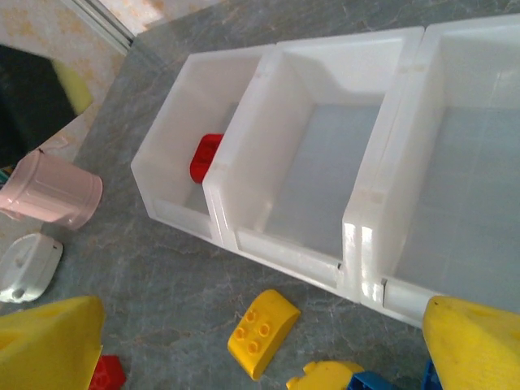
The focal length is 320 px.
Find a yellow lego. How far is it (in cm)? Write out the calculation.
Pixel: (261, 332)
Opposite edges: (240, 364), (283, 297)
Span in the image = sqrt((283 - 240)^2 + (364 - 297)^2) = 80 px
Real span ≈ 6.0 cm
Distance from the camera = focal length * real span / span in the image = 320 * 6.0 / 80 = 24.0 cm
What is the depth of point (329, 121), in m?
0.310
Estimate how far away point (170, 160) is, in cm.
34.5
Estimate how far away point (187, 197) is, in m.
0.371
